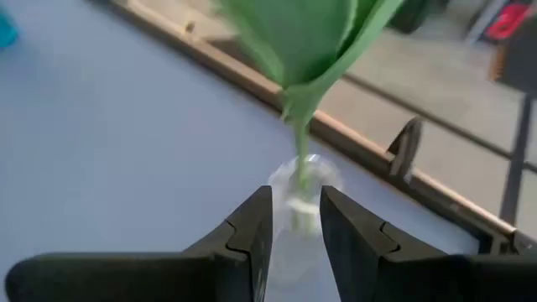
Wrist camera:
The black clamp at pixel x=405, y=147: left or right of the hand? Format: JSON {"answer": "right"}
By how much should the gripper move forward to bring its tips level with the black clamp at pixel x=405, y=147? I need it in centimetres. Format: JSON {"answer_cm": 19.5}
